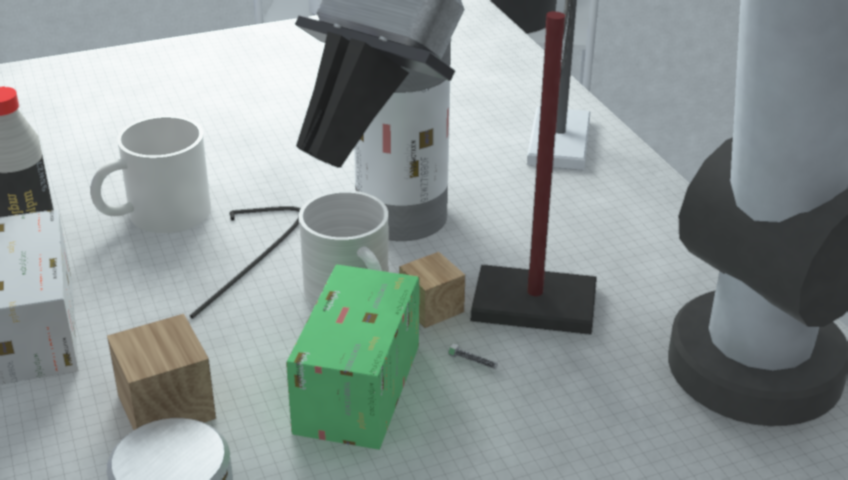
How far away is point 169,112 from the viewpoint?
4.314ft

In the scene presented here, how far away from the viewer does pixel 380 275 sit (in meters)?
0.946

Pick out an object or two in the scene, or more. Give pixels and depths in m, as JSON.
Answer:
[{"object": "mug", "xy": [160, 179], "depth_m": 1.088}]

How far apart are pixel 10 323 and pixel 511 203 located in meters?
0.486

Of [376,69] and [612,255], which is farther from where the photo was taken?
[612,255]

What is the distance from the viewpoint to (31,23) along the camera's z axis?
2967 millimetres

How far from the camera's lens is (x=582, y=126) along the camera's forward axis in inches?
49.79

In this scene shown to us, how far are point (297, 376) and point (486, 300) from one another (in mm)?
214

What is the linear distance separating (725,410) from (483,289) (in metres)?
0.231

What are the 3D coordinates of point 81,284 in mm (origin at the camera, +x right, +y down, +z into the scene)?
(-302, 39, 1054)

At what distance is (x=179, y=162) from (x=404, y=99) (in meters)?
0.219

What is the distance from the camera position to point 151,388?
869 millimetres

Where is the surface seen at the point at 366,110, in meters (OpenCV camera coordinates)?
(-0.028, -0.062, 0.575)

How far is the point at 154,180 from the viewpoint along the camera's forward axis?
108.8cm

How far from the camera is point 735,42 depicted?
290.5 cm

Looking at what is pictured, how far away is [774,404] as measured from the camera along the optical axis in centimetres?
89.3

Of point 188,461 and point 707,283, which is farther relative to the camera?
point 707,283
